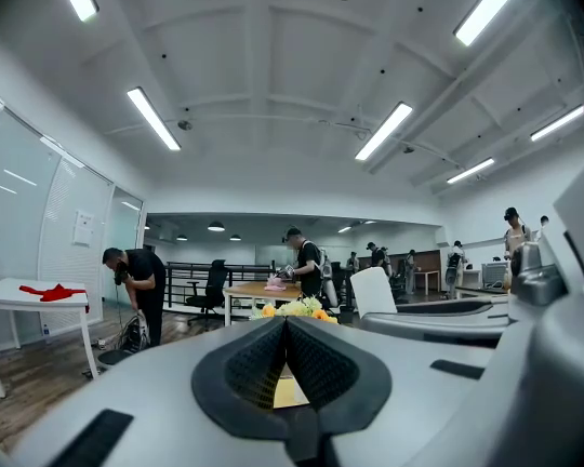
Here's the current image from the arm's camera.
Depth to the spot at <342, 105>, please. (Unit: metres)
2.418 m
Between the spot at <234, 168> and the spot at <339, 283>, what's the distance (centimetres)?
329.7 cm
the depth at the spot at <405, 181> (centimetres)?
427.2 cm
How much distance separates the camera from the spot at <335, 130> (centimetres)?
302.4 cm
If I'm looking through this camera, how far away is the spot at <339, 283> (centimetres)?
287.7 cm
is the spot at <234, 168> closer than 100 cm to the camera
no
